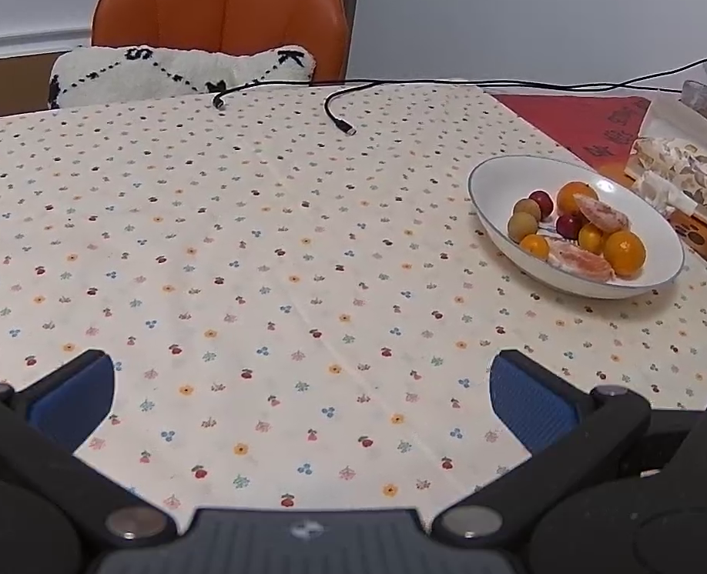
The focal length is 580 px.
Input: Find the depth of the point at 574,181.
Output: I'd say 53.8 centimetres.
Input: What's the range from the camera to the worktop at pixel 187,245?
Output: About 41.1 centimetres.
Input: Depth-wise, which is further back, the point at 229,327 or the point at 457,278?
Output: That would be the point at 457,278.
